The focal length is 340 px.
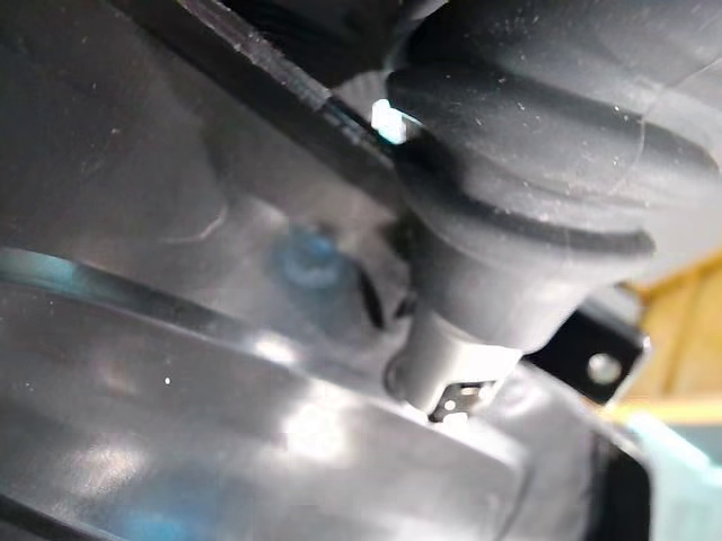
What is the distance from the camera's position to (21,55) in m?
0.078

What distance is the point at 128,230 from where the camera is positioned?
110mm

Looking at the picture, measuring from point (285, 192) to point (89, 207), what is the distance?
0.058 metres

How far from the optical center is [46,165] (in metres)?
0.091

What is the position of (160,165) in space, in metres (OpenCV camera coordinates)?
(-0.066, -0.037, 0.108)

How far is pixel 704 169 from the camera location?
72 millimetres

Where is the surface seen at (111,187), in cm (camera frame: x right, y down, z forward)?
(-7.9, -2.9, 10.4)

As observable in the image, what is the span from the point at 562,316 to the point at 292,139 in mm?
89

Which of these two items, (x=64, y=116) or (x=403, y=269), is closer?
(x=64, y=116)

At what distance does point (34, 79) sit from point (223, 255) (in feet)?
0.207

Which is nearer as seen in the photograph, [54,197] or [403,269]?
[54,197]

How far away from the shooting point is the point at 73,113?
0.090 m

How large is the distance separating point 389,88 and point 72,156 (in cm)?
9.2

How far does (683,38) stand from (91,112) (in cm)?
13.5

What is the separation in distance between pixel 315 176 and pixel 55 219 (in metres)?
0.076

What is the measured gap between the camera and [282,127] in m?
0.103

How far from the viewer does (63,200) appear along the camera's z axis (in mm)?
99

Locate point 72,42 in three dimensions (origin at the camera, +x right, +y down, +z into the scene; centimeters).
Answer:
(-7.8, -6.3, 8.8)

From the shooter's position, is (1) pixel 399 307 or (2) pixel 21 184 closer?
(2) pixel 21 184

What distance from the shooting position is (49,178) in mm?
93

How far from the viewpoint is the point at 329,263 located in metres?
0.130
